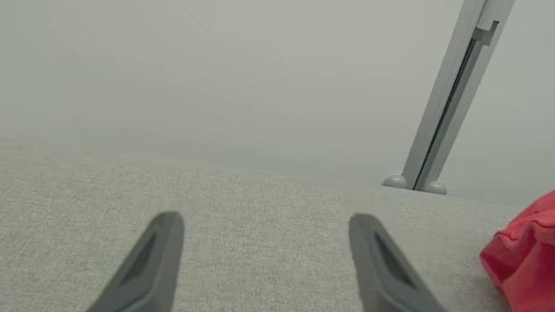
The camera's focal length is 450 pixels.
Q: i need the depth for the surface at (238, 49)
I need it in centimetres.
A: 66.8 centimetres
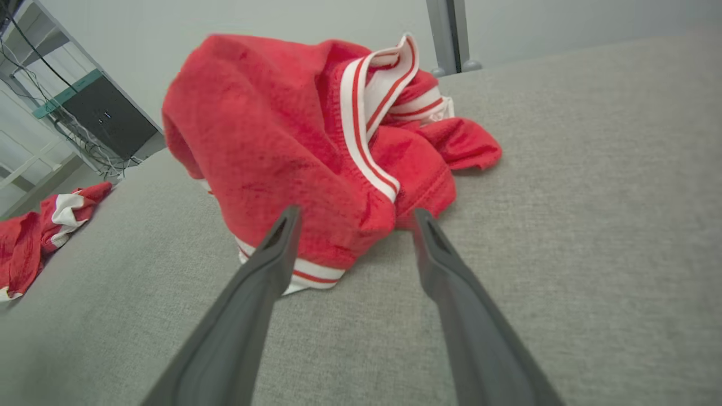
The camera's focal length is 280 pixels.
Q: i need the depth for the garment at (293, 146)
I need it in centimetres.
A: 13.0 centimetres
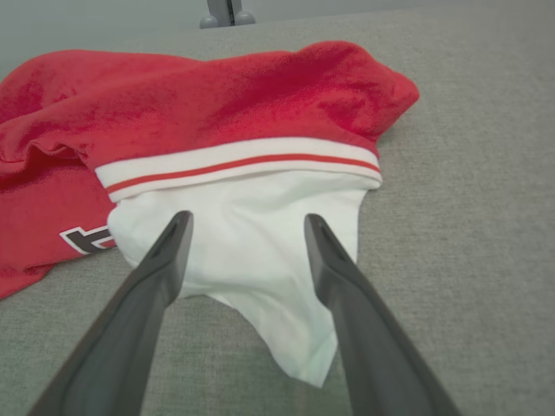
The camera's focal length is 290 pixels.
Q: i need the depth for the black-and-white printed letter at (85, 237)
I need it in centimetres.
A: 14.0 centimetres
